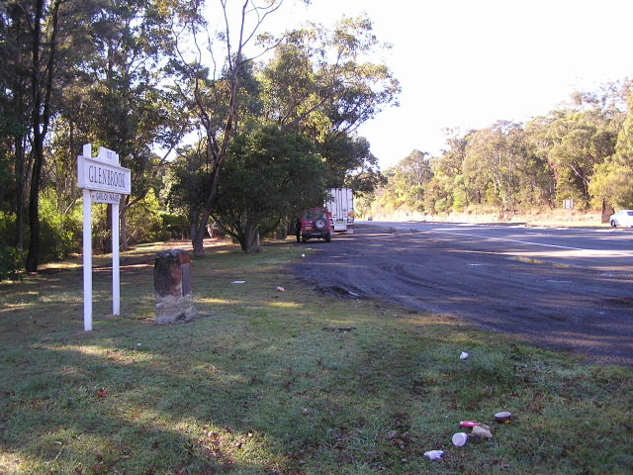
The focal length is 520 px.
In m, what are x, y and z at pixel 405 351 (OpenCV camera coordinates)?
(1.05, 1.35, 6.14)

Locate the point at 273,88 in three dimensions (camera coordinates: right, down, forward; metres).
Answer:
(-2.37, -8.18, 28.52)

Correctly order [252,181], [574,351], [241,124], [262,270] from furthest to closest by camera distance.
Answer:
1. [241,124]
2. [252,181]
3. [262,270]
4. [574,351]

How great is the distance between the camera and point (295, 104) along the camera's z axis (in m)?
27.8

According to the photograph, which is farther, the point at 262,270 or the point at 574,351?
the point at 262,270

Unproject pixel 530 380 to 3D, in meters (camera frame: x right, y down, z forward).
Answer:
(2.07, 1.38, 5.02)

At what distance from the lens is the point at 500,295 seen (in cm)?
991

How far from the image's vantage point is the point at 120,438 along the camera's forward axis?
398 centimetres

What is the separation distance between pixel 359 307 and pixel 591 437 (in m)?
5.59

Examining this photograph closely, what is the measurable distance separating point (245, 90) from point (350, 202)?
62.9 feet

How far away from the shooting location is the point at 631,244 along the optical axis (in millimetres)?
20844

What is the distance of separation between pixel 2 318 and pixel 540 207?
210 ft

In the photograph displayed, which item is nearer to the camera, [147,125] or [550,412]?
[550,412]

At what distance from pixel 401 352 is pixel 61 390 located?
3.63 metres

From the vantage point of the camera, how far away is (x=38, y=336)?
7.36 m

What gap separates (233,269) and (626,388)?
13.1 meters

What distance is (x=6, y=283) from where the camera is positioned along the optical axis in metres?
14.9

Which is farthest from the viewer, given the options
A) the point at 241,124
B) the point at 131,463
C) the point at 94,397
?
the point at 241,124

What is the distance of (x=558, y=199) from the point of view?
5897 centimetres

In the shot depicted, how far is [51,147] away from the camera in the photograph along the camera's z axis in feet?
81.8

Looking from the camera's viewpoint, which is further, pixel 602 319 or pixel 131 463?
pixel 602 319

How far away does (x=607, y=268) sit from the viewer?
13.5m

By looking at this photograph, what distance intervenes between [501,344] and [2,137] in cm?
1390
